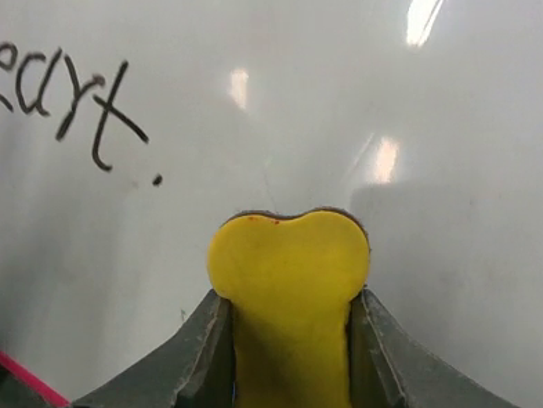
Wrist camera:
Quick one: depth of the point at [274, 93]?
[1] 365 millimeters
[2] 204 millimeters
2
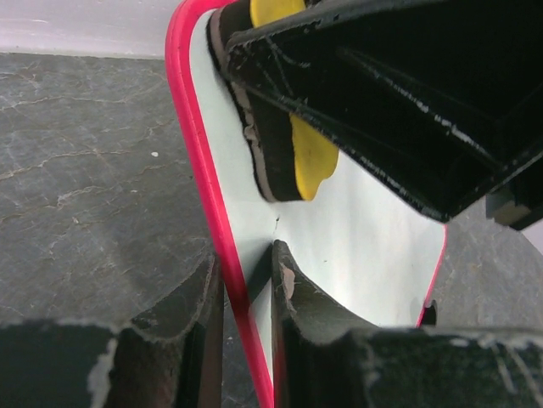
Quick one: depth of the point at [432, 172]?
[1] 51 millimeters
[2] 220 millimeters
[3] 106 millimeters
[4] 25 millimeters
3
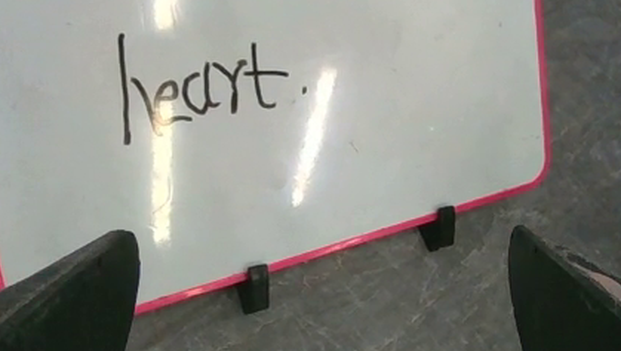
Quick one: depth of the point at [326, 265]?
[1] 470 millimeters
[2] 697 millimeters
1
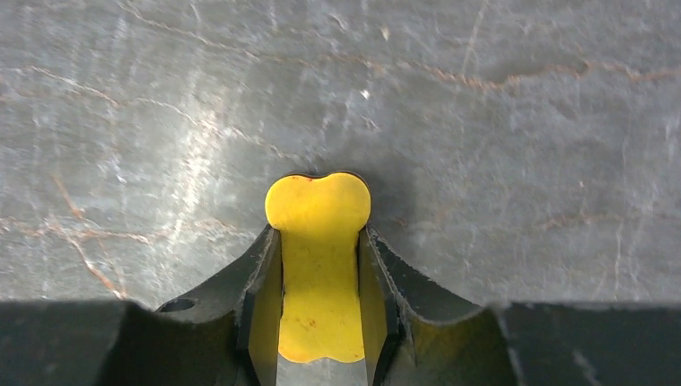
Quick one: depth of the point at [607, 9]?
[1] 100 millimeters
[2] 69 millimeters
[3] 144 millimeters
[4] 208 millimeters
3
